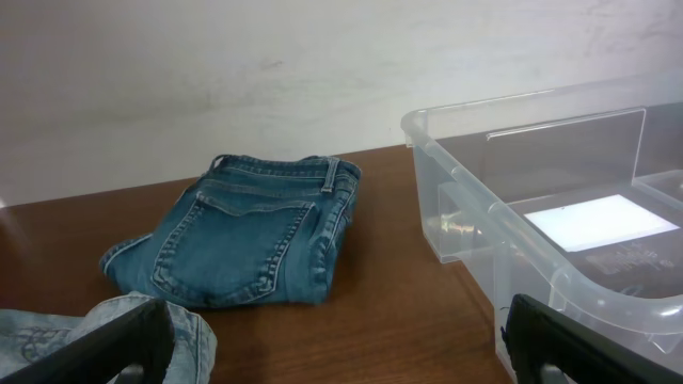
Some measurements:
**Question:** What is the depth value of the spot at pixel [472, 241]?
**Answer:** Around 29.7 cm.

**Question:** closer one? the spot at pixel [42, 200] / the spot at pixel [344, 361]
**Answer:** The spot at pixel [344, 361].

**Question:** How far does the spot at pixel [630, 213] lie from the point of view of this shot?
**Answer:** Around 38.0 cm.

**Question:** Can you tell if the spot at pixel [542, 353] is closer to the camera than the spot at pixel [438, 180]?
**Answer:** Yep.

